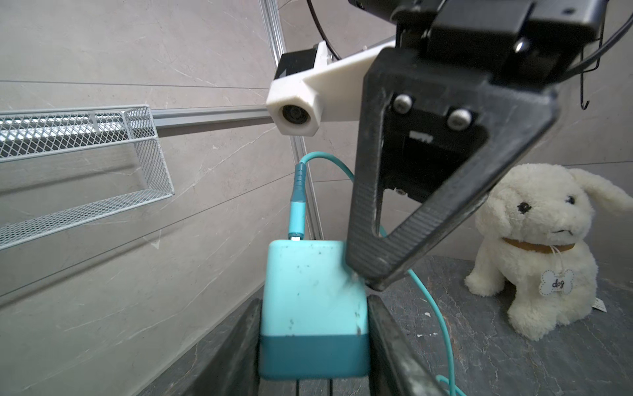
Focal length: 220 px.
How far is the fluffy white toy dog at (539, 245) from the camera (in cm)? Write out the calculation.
True size ≈ 22.3 cm
Edge pixels: (509, 319), (572, 169)
Size in the image = √((572 − 509)² + (319 − 169)²) = 163 px
Distance = focal length × true size / size in the image = 220 × 22.3 / 163 = 30.1 cm
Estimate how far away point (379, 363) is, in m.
0.07
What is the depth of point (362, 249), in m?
0.08
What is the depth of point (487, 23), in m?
0.07
